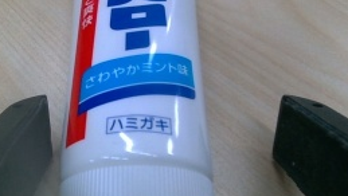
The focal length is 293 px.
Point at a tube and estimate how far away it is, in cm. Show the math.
Location: (137, 81)
Edge pixels: (72, 95), (202, 95)
Span in the image = 202 - 72 = 130 px
Real span ~ 3.5 cm
Depth = focal length * real span / span in the image = 293 * 3.5 / 130 = 7.9 cm
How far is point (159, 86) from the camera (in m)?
0.074
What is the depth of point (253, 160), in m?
0.102
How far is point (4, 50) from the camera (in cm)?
12.5
